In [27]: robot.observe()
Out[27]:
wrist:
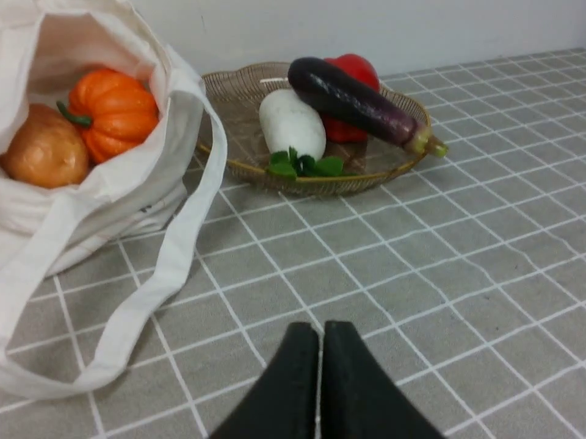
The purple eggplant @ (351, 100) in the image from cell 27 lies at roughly 495 millimetres from the camera.
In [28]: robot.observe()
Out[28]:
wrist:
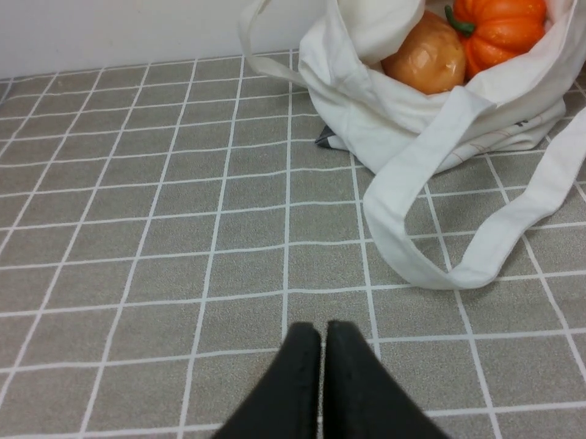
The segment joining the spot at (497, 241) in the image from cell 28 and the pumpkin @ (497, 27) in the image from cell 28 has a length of 188 millimetres.
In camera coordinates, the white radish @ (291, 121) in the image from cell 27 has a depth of 489 millimetres.
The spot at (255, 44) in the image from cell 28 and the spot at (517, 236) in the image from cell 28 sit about 368 millimetres from each other.
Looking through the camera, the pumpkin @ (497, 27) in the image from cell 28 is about 413 millimetres away.
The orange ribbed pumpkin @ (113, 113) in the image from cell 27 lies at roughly 447 millimetres from the camera.
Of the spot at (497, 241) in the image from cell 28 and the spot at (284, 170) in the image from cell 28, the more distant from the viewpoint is the spot at (284, 170) in the image from cell 28.
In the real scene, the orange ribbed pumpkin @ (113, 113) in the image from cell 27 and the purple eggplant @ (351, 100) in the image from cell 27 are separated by 203 millimetres, point to point.
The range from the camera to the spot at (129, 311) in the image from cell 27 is 350 millimetres.
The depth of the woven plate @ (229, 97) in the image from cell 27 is 593 millimetres.
